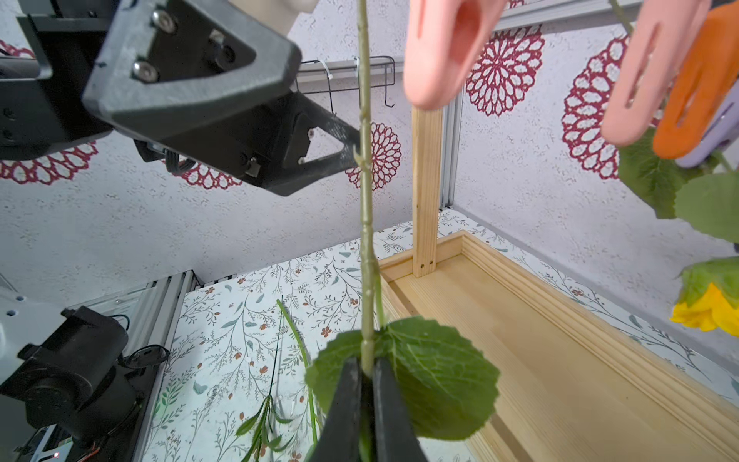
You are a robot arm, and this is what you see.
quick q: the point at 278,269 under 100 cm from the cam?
yes
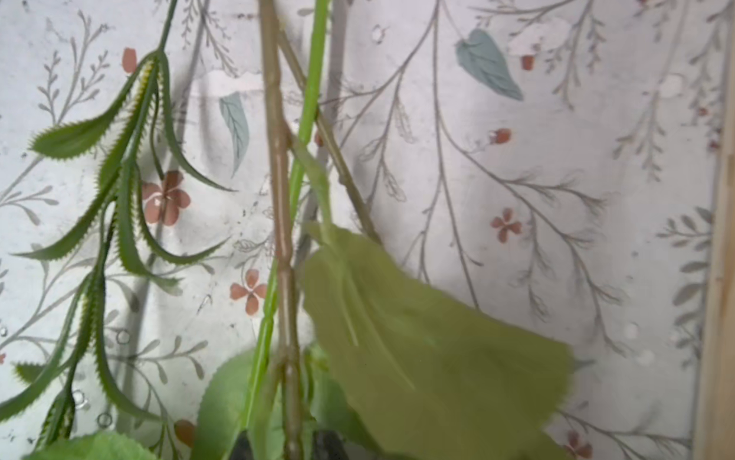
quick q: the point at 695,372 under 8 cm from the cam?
no
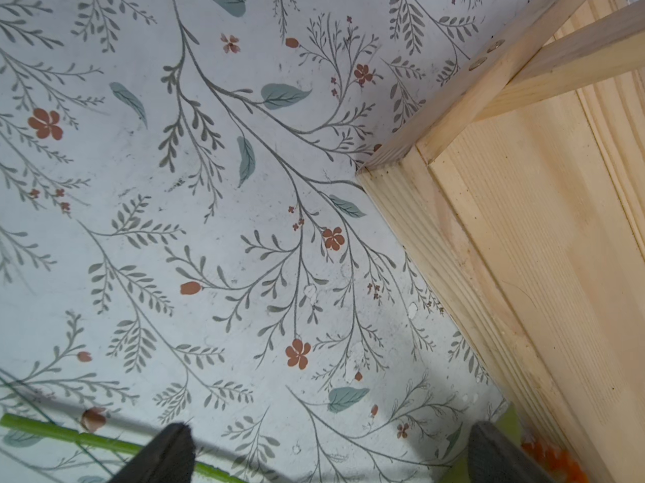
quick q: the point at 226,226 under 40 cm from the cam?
yes
